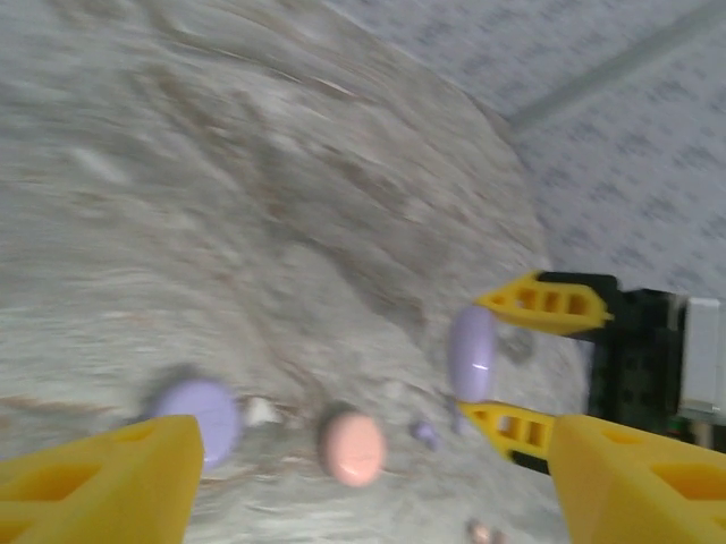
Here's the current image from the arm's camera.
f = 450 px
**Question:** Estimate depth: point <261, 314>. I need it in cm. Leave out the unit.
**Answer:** 31

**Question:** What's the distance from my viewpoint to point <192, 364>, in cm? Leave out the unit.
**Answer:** 26

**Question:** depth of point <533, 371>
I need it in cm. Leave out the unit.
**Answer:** 58

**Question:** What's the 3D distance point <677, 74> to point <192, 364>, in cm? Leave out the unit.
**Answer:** 80

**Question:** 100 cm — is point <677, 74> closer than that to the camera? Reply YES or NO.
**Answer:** YES.

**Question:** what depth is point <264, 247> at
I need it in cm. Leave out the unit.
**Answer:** 33

